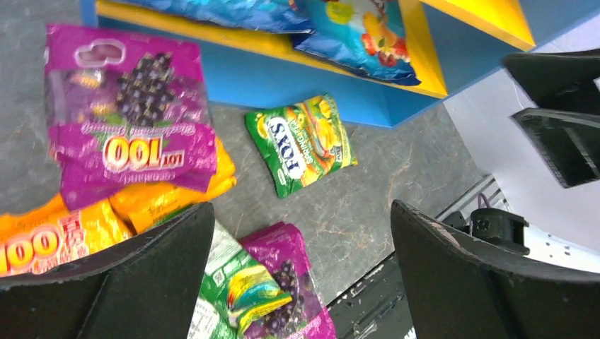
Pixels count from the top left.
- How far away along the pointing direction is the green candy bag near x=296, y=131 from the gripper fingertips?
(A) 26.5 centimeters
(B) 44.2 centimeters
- A
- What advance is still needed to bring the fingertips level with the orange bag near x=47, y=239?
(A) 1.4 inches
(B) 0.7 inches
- A
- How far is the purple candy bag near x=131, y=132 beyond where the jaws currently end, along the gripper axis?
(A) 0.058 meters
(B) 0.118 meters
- B
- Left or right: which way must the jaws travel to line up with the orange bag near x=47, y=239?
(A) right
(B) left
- B
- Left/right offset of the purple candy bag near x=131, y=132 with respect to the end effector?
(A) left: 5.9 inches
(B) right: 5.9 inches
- A
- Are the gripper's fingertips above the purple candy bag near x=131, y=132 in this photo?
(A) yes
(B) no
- B
